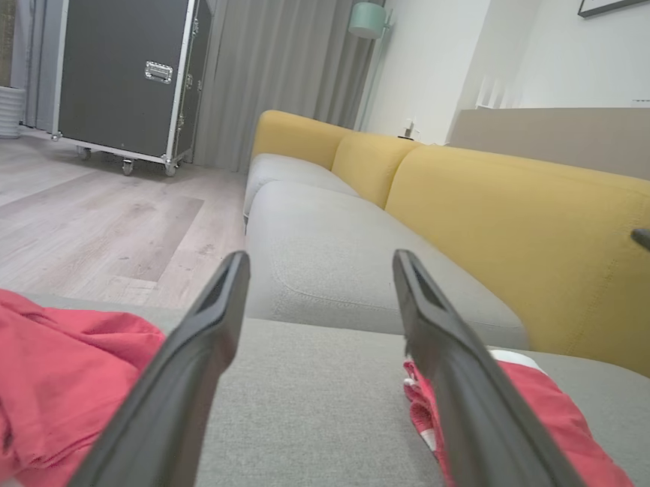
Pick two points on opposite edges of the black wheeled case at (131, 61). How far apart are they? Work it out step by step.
True size ~ 72.9 cm
Endpoints: (59, 55), (187, 67)
Size in the image = sqrt((187 - 59)**2 + (67 - 55)**2) = 129 px
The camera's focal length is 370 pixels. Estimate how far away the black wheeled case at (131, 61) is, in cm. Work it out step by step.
Depth = focal length * true size / size in the image = 370 * 72.9 / 129 = 209.1 cm
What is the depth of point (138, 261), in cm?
130.0
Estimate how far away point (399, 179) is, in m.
1.645
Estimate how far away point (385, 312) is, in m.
0.662
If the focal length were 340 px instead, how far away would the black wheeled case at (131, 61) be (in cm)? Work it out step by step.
Depth = focal length * true size / size in the image = 340 * 72.9 / 129 = 192.1 cm
